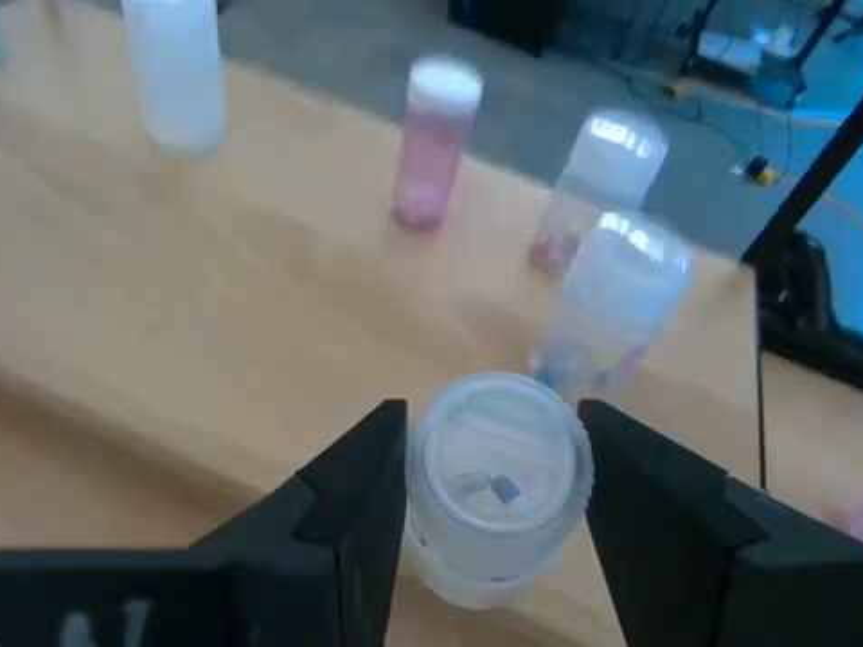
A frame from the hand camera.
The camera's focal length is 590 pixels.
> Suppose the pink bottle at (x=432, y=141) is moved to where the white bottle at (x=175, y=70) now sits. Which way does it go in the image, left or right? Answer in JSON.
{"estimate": "left"}
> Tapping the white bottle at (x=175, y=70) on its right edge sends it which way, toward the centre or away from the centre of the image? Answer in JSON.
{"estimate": "away from the centre"}
